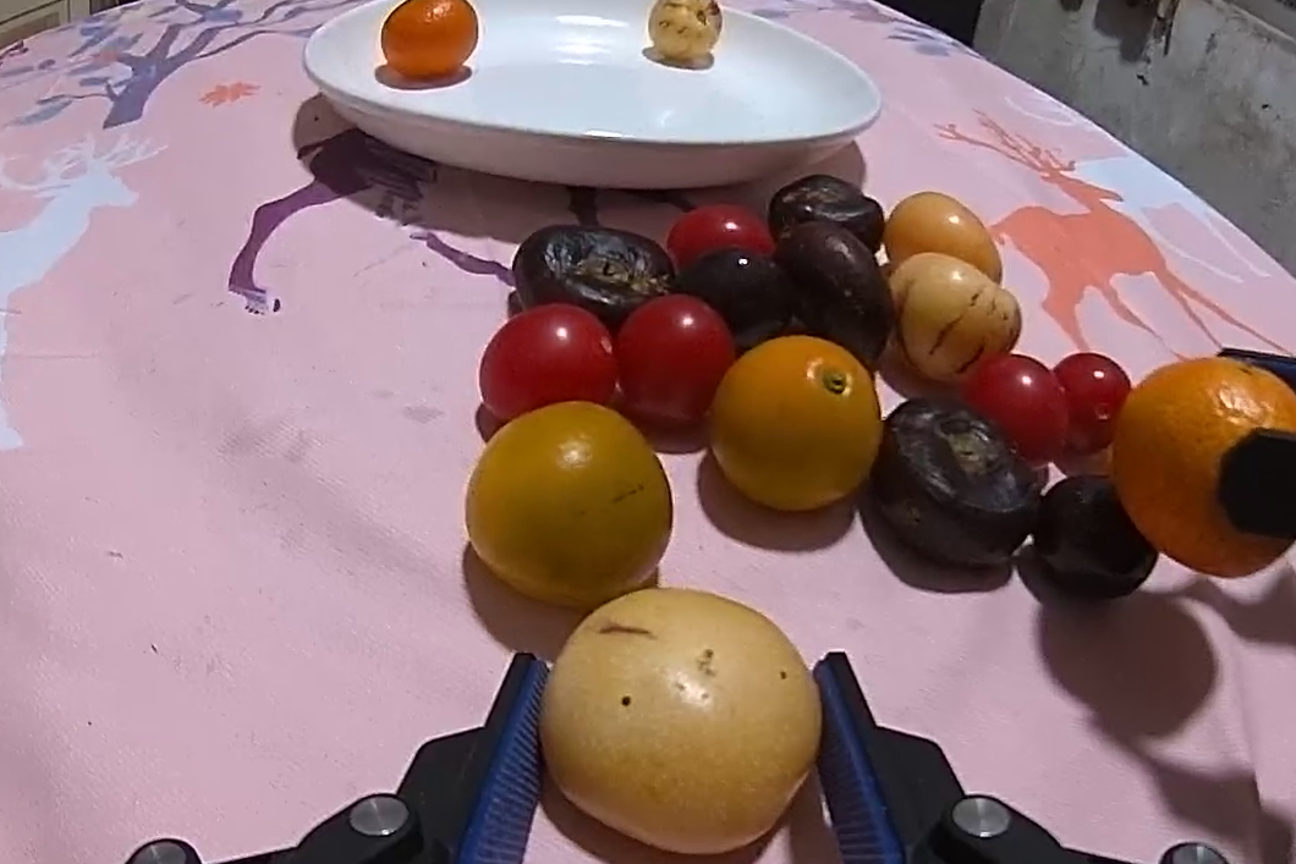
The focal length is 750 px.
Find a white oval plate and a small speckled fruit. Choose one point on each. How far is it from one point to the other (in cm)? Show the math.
White oval plate: at (563, 95), depth ≈ 30.6 cm
Small speckled fruit: at (677, 719), depth ≈ 9.8 cm
Difference across the image ≈ 21.6 cm
Depth difference = 30.6 − 9.8 = 20.8 cm
Straight-line distance = √(difference across the image² + depth difference²) = √(21.6² + 20.8²) = 30.0 cm
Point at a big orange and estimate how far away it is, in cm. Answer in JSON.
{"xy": [1193, 410], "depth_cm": 11.4}
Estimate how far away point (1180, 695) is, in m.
0.14
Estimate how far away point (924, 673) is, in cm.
14.4
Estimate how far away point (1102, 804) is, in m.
0.12
